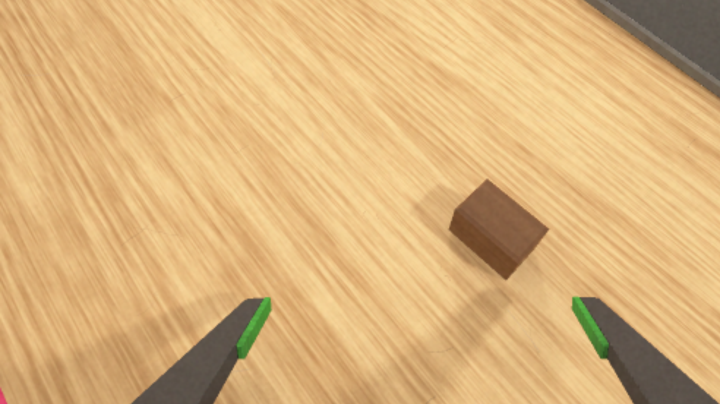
**Question:** Fingertip proximity: the point at (21, 218) or the block at (496, 229)?
**Answer:** The block at (496, 229).

**Question:** Vertically, in the gripper's view, how far is the phone at (710, 37) from the jaws' center line?
**Answer:** 8.9 cm up.

**Question:** Would the hand remain short of the phone at (710, 37) following a 6 cm forward move along its axis?
**Answer:** Yes.

**Question:** from the fingertips, is the point at (713, 24) under 10 cm away
**Answer:** No.

**Question:** How far do I need to slide sideways to line up with the phone at (710, 37)?
**Answer:** 16.1 cm to the right.

